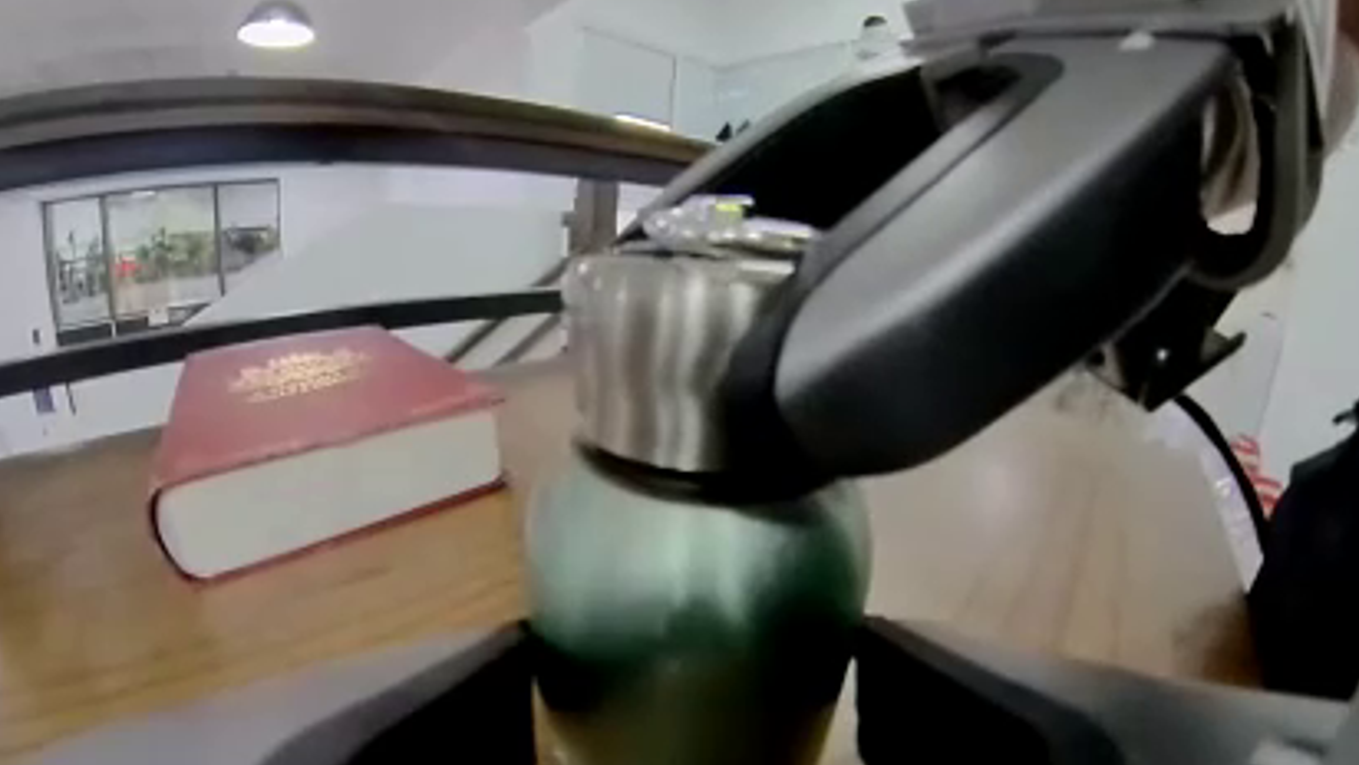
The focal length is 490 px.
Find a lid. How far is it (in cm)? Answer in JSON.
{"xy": [658, 318], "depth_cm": 5.9}
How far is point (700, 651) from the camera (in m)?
0.062
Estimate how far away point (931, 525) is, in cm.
24.1
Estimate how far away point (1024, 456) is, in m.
0.329
